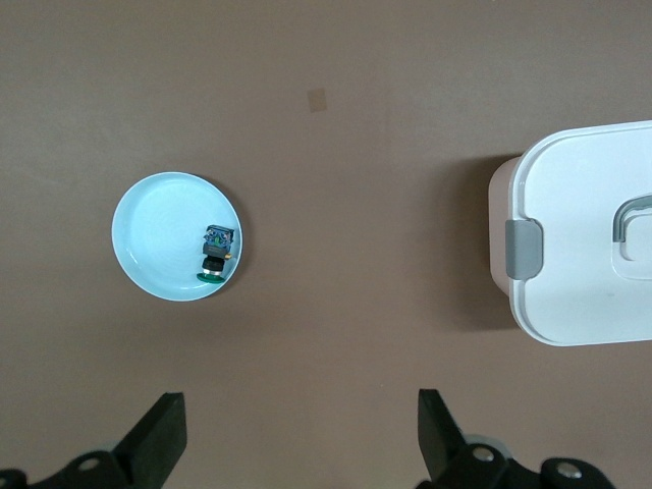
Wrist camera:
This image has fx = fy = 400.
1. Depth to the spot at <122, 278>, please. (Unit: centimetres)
58.8
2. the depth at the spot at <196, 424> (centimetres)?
62.8
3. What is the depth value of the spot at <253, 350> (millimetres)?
605
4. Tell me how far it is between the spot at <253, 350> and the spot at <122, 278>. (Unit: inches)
8.8
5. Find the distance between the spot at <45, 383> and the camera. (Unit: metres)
0.618
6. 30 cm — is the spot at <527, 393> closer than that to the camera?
No.
